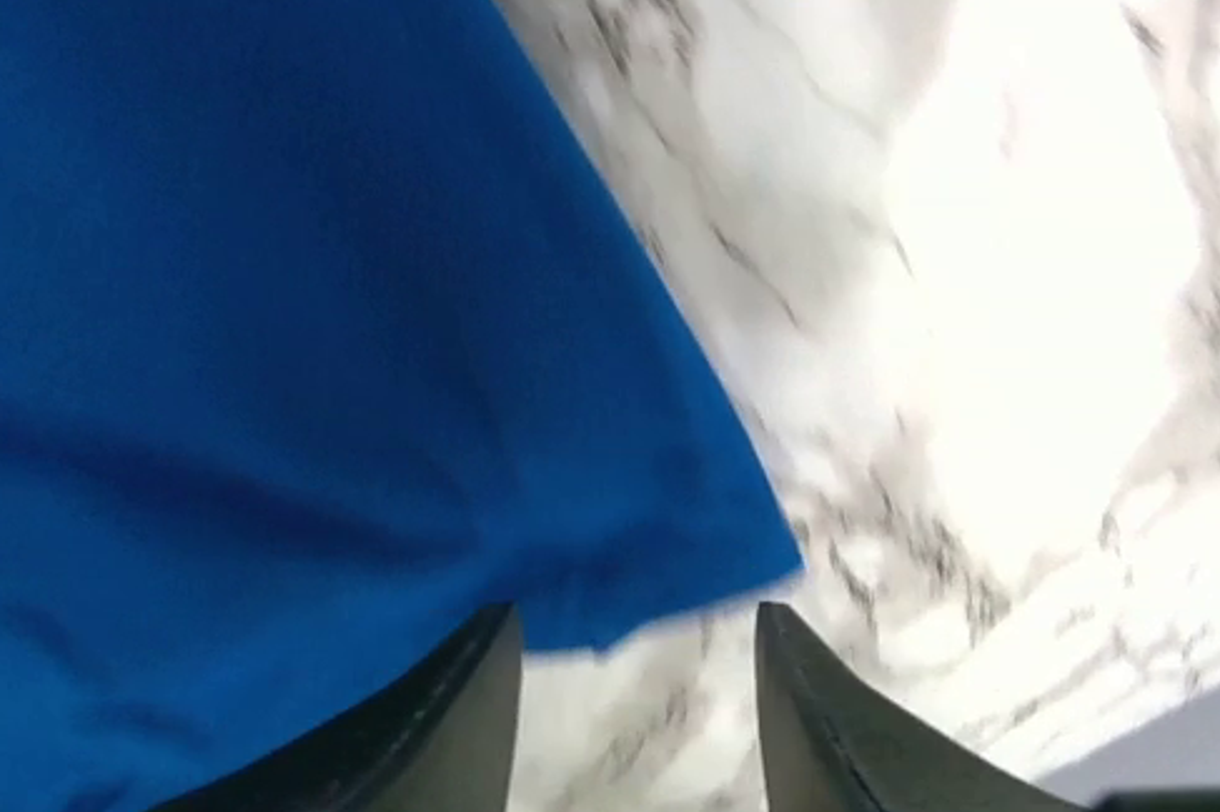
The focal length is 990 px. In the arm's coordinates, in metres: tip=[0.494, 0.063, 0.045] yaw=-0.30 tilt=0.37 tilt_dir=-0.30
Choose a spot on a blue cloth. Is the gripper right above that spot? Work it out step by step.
Blue cloth: at (281, 357)
Where the gripper would land: (577, 494)
Gap right in the picture ~ -0.036 m
Gap up in the picture ~ 0.039 m
Picture right, in the arm's axes = (cos(yaw), sin(yaw)) = (cos(-0.30), sin(-0.30)) = (0.955, -0.296)
Picture up, in the arm's axes = (-sin(yaw), cos(yaw)) = (0.296, 0.955)
Move = gap right * picture right + gap up * picture up = -0.036 * (0.955, -0.296) + 0.039 * (0.296, 0.955) = (-0.023, 0.048) m
Target = tip + move = (0.494, 0.063) + (-0.023, 0.048) = (0.471, 0.111) m
Distance to move = sqrt((-0.023)**2 + 0.048**2) = 0.053 m
Lined up (within 0.02 m)? 0.053 >= 0.02, so no
